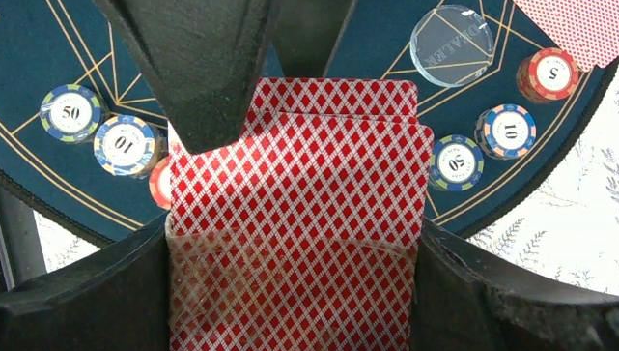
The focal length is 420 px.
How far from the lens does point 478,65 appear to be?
12.79 inches

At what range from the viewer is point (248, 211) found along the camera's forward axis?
10.5cm

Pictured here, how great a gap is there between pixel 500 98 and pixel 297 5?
0.835 feet

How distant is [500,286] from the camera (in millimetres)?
74

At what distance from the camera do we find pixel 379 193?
10.7 cm

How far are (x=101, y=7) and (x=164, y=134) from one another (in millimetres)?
241

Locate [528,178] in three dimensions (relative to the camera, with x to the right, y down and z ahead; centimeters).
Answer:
(17.1, 0.2, 33.1)

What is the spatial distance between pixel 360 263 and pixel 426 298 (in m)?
0.018

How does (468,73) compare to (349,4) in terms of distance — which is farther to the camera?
(468,73)

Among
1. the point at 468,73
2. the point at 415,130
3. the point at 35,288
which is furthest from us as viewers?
the point at 468,73

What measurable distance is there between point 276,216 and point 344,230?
0.69 inches

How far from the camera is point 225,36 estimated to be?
7.1cm

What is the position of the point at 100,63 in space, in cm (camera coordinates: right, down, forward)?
(-15.5, -8.3, 30.0)

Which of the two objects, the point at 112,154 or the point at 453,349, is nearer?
the point at 453,349

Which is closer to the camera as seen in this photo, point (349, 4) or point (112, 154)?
point (349, 4)

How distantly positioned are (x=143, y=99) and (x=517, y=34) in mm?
296

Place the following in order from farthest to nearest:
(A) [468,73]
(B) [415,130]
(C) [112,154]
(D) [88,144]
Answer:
(A) [468,73]
(D) [88,144]
(C) [112,154]
(B) [415,130]

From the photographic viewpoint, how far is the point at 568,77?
1.044 ft

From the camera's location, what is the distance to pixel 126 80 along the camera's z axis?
0.302 metres

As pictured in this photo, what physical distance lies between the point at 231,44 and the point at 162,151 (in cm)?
23.3

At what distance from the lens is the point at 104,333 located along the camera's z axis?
77mm

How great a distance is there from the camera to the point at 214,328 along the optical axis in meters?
0.108

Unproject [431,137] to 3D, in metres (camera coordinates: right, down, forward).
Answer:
(0.031, -0.010, 0.107)
